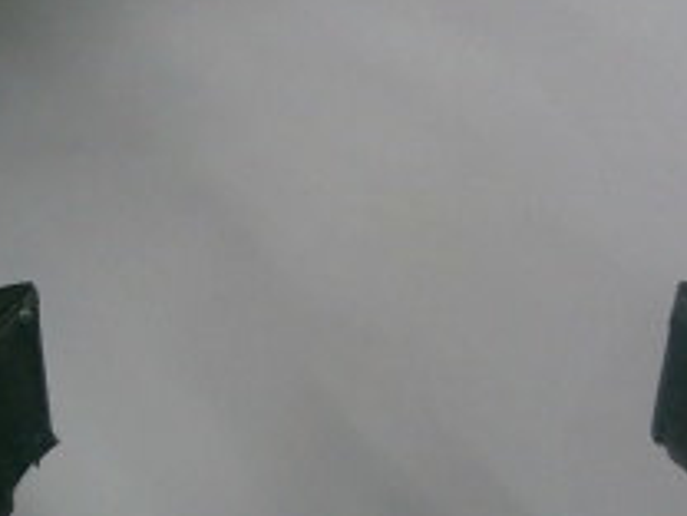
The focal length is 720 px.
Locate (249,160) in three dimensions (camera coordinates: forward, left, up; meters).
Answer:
(0.223, 0.030, 0.030)

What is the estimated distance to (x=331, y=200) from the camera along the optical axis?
0.707 ft

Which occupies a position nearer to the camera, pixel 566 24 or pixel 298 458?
pixel 298 458

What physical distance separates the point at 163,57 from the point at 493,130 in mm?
114

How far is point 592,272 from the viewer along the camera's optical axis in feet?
0.66

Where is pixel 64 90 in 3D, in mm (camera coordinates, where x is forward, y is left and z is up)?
(238, 95, 57)

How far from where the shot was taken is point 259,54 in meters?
0.25

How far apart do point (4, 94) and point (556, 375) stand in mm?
197

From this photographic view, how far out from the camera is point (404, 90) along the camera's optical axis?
239mm

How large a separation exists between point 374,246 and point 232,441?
6.8cm

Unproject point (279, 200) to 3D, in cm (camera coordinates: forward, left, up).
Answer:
(21.6, 2.0, 1.7)

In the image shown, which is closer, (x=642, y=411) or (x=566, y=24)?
(x=642, y=411)

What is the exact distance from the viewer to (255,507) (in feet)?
0.56

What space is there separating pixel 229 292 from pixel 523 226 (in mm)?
86

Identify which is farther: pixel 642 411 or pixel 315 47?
pixel 315 47

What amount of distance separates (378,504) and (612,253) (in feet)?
0.32

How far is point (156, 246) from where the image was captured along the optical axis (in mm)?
207

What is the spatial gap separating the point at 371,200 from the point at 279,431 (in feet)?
0.25

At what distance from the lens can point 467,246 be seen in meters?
0.21

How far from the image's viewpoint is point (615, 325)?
0.19 m

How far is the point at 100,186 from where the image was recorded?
21.8 centimetres
